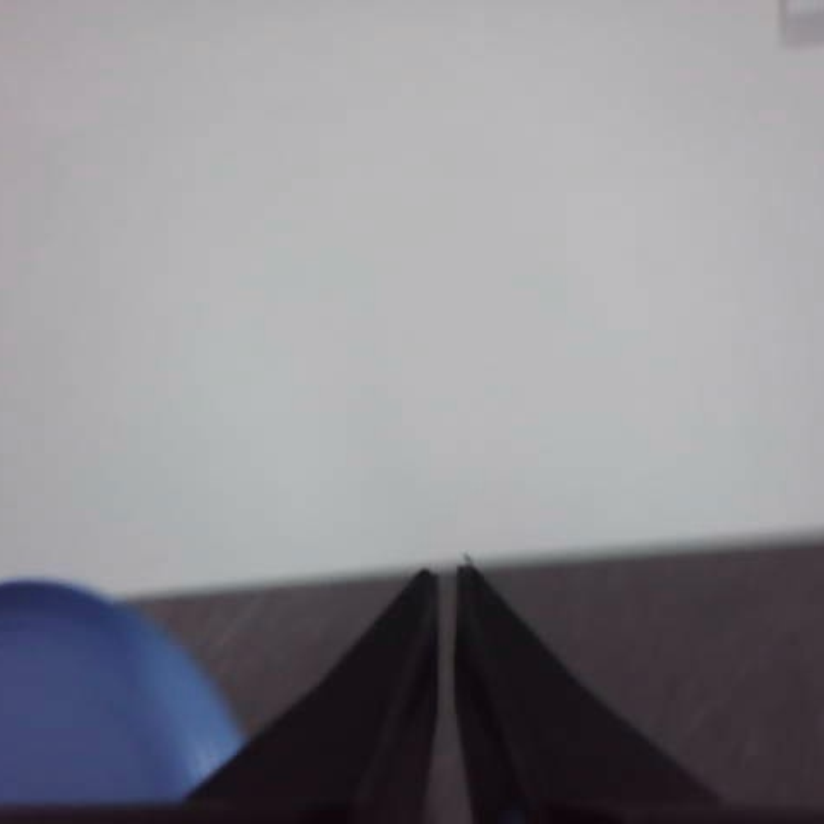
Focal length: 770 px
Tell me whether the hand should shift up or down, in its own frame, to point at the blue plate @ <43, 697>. Go down.
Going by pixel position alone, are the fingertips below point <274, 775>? No.
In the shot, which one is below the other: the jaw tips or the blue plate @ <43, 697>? In the shot, the blue plate @ <43, 697> is below the jaw tips.
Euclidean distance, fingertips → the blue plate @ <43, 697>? Around 31.5 centimetres, I'd say.
